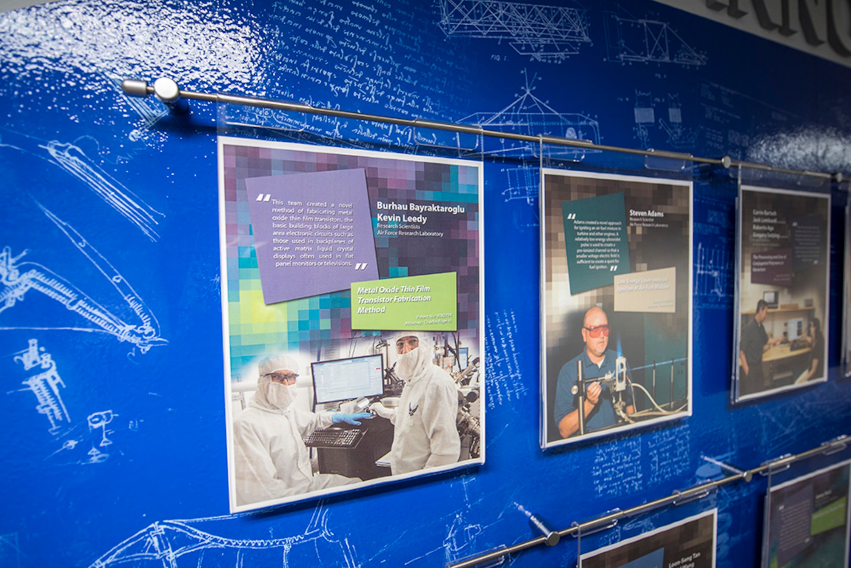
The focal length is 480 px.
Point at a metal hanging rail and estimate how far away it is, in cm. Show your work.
Location: (177, 103)
Edge pixels: (121, 87), (841, 179)
Span in the image = sqrt((841 - 121)^2 + (179 - 87)^2) = 726 px
Actual span ≈ 85.0 cm
Depth = focal length * actual span / span in the image = 480 * 85.0 / 726 = 56.2 cm
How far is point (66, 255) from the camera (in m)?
0.538
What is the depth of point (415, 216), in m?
0.661
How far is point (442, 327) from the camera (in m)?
0.673
